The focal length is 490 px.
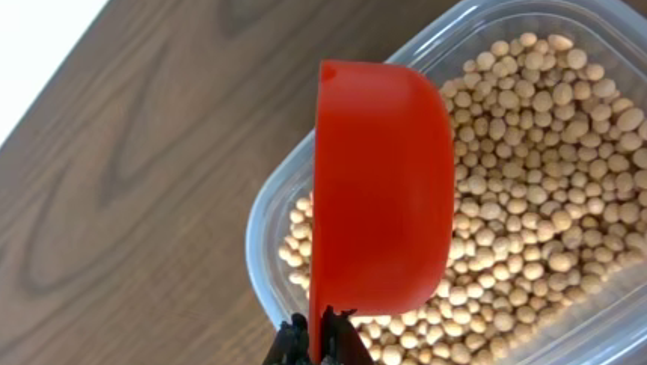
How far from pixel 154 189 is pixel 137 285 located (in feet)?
0.205

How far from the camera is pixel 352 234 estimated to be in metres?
0.094

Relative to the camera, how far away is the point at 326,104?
9.9 centimetres

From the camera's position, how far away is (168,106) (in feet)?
1.014

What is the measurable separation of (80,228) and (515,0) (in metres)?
0.298

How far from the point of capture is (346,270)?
0.094 meters

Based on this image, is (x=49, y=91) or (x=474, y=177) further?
(x=49, y=91)

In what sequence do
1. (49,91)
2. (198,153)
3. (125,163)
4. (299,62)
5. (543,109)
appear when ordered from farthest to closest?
1. (49,91)
2. (125,163)
3. (198,153)
4. (299,62)
5. (543,109)

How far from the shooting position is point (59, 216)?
13.35 inches

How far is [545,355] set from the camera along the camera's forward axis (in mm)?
161

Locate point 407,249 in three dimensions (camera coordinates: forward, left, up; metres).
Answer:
(0.096, -0.016, -0.013)

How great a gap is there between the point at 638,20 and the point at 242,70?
0.201m

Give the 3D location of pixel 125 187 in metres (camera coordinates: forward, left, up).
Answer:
(0.317, 0.130, -0.003)

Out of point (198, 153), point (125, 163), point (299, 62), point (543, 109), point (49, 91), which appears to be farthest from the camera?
point (49, 91)

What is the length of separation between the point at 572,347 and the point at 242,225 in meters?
0.178

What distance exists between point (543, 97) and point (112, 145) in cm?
26.5

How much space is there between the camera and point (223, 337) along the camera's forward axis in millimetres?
277

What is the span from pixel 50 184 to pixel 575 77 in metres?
0.335

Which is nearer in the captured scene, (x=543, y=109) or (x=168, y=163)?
(x=543, y=109)

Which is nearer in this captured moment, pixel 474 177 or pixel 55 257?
pixel 474 177

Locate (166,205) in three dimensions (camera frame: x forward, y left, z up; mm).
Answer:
(302, 98, -15)

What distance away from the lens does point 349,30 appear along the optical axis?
0.870ft

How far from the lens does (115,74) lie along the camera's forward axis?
0.330m
